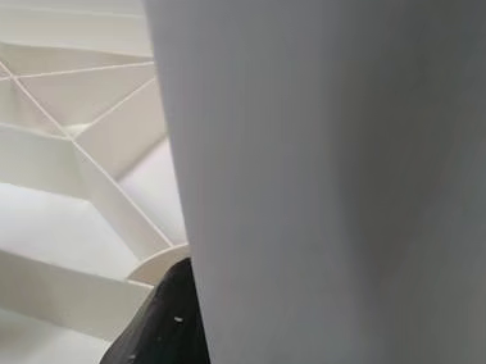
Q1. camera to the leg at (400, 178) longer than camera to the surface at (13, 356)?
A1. No

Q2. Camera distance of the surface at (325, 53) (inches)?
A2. Roughly 1.8in from the viewpoint.

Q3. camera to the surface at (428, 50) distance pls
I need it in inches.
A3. I'd estimate 1.7in.

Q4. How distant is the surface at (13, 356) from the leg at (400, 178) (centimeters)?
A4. They're about 17.4cm apart.

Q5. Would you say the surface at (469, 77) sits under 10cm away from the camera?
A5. Yes

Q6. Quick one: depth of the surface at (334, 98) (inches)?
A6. The depth is 1.8in.

